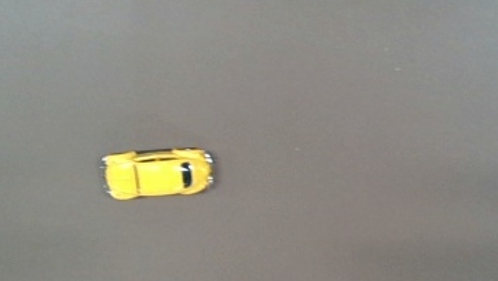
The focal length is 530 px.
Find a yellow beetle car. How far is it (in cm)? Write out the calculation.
Pixel: (157, 171)
Endpoints: (101, 177), (214, 168)
Span in the image = √((214 - 101)² + (177 - 168)²) = 113 px
Real span ≈ 11.3 cm
Depth = focal length × real span / span in the image = 530 × 11.3 / 113 = 53.0 cm
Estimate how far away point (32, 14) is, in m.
0.515
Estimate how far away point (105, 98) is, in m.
0.534
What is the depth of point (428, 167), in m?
0.544
